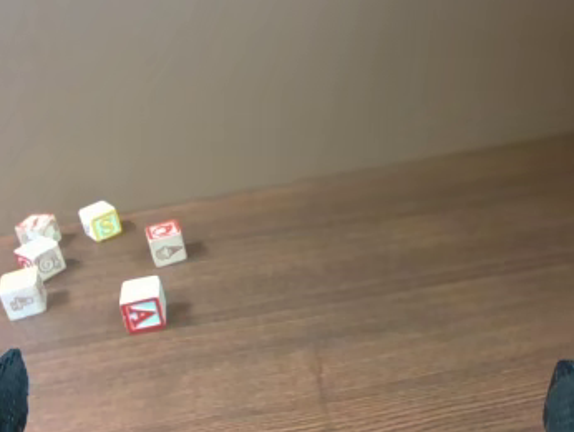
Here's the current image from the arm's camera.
[request] What's the actual width across the white bird cube at [20, 289]? Roughly is fine. Reply in plain English.
[reply] Roughly 35 millimeters.
